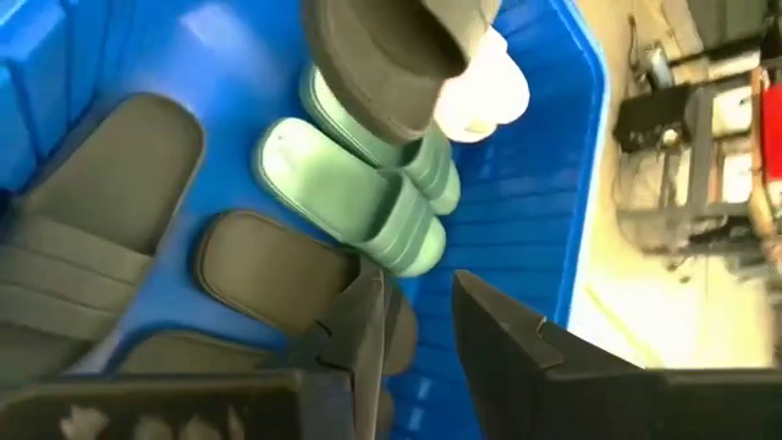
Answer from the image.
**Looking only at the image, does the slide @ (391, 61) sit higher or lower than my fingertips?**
In the image, the slide @ (391, 61) appears higher than the fingertips.

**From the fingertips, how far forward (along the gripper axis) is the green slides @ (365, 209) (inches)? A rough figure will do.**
Approx. 11 in.

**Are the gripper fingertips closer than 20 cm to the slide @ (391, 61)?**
Yes.

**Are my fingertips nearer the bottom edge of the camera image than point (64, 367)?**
No.

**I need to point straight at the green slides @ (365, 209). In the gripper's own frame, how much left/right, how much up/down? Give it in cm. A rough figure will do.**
You'd move 3 cm left and 8 cm down.

